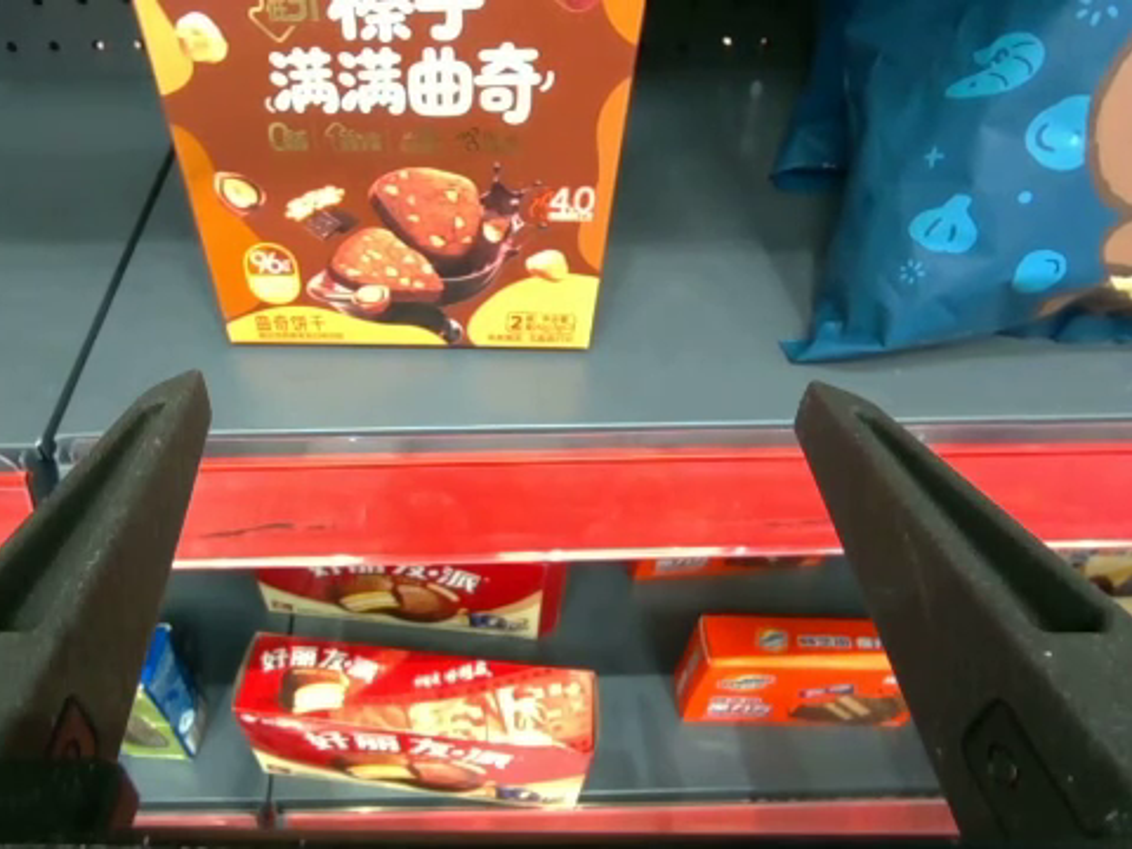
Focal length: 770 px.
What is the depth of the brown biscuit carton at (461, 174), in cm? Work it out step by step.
True size: about 13.3 cm
Opposite edges: (182, 174), (616, 174)
Size in pixels = 616 - 182 = 434 px
Depth = focal length * true size / size in pixels = 770 * 13.3 / 434 = 23.6 cm
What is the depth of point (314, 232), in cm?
25.0
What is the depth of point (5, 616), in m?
0.078
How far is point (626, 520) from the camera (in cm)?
26.4
